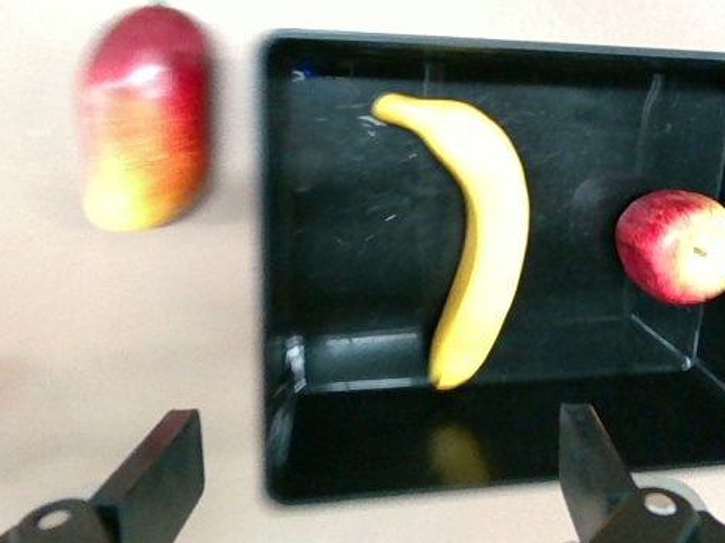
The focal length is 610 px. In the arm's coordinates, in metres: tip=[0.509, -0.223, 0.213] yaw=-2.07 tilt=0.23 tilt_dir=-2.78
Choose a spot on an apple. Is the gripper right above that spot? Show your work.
Apple: at (680, 251)
Spot straight below the gripper: (344, 209)
Gap right in the picture ≈ 0.193 m
Gap up in the picture ≈ -0.022 m
Picture right, in the arm's axes = (cos(yaw), sin(yaw)) = (cos(-2.07), sin(-2.07)) = (-0.479, -0.878)
Picture up, in the arm's axes = (-sin(yaw), cos(yaw)) = (0.878, -0.479)
Move = gap right × picture right + gap up × picture up = 0.193 × (-0.479, -0.878) + (-0.022) × (0.878, -0.479) = (-0.112, -0.159) m
Target = tip + move = (0.509, -0.223) + (-0.112, -0.159) = (0.397, -0.382) m
Distance to move = √((-0.112)² + (-0.159)²) = 0.194 m
Lined up (within 0.02 m)? 0.194 ≥ 0.02, so no
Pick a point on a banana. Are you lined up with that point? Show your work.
Banana: at (461, 136)
Spot straight below the gripper: (344, 209)
Gap right in the picture ≈ 0.068 m
Gap up in the picture ≈ 0.047 m
Picture right, in the arm's axes = (cos(yaw), sin(yaw)) = (cos(-2.07), sin(-2.07)) = (-0.479, -0.878)
Picture up, in the arm's axes = (-sin(yaw), cos(yaw)) = (0.878, -0.479)
Move = gap right × picture right + gap up × picture up = 0.068 × (-0.479, -0.878) + 0.047 × (0.878, -0.479) = (0.009, -0.082) m
Target = tip + move = (0.509, -0.223) + (0.009, -0.082) = (0.518, -0.305) m
Distance to move = √(0.009² + (-0.082)²) = 0.082 m
Lined up (within 0.02 m)? 0.082 ≥ 0.02, so no
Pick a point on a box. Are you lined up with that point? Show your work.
Box: at (705, 384)
Spot straight below the gripper: (344, 209)
Gap right in the picture ≈ 0.249 m
Gap up in the picture ≈ -0.142 m
Picture right, in the arm's axes = (cos(yaw), sin(yaw)) = (cos(-2.07), sin(-2.07)) = (-0.479, -0.878)
Picture up, in the arm's axes = (-sin(yaw), cos(yaw)) = (0.878, -0.479)
Move = gap right × picture right + gap up × picture up = 0.249 × (-0.479, -0.878) + (-0.142) × (0.878, -0.479) = (-0.244, -0.151) m
Target = tip + move = (0.509, -0.223) + (-0.244, -0.151) = (0.265, -0.374) m
Distance to move = √((-0.244)² + (-0.151)²) = 0.287 m
Lined up (within 0.02 m)? 0.287 ≥ 0.02, so no
